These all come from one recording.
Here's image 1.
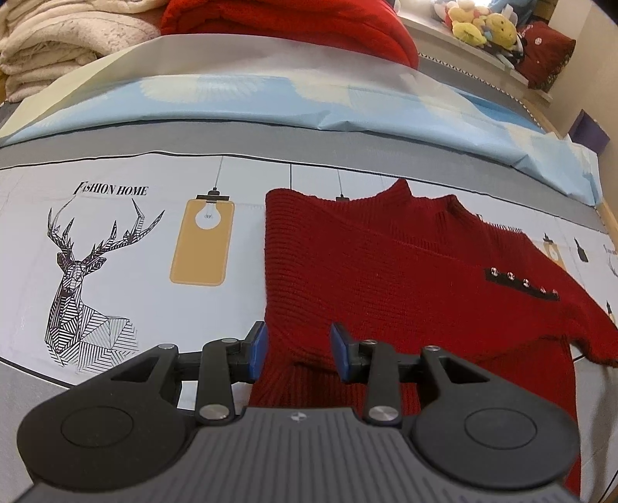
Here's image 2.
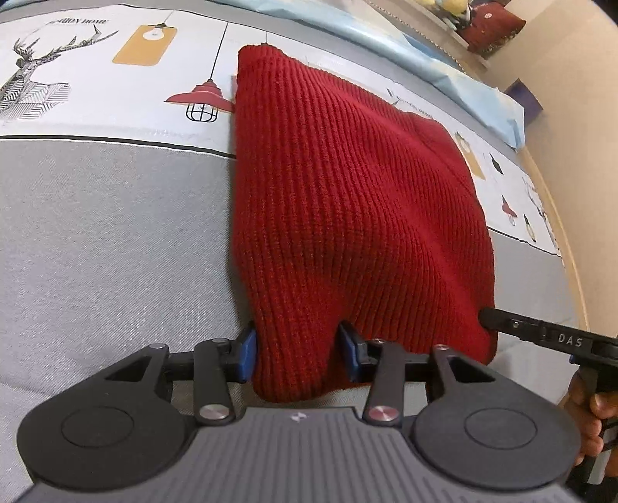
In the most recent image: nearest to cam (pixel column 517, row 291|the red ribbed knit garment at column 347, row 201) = the red ribbed knit garment at column 347, row 201
